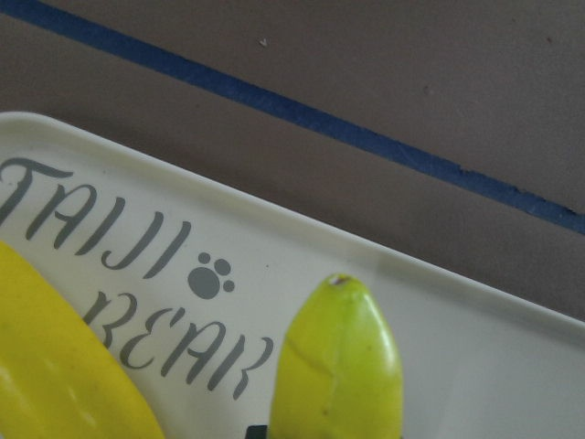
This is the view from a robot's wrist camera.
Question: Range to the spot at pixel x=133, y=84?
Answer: ~17.9 centimeters

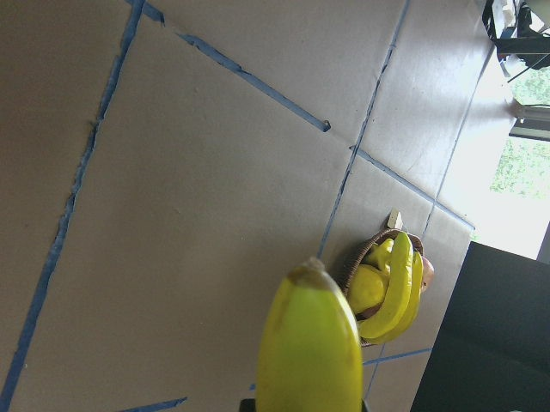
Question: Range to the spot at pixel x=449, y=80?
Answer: ~83.2 centimeters

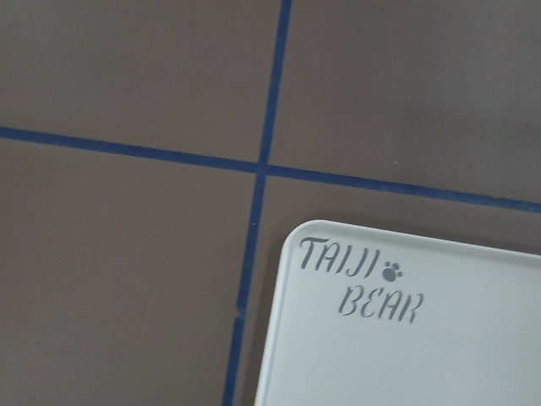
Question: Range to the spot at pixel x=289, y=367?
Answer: ~36.9 centimeters

